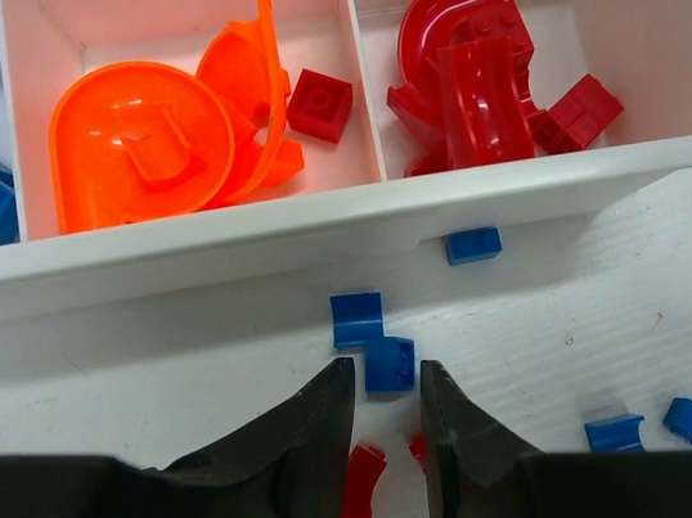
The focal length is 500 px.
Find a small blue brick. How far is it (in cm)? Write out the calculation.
Position in the image: (356, 311)
Edge pixels: (355, 295), (360, 346)
Span in pixels = sqrt((360 - 355)**2 + (346 - 295)**2) = 51 px
Physical span ~ 1.6 cm
Depth = focal length * physical span / span in pixels = 500 * 1.6 / 51 = 15.7 cm
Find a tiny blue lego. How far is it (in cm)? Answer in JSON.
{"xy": [688, 420], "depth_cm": 15.8}
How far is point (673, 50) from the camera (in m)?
0.135
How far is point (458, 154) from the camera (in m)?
0.125
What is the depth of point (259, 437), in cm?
8.8
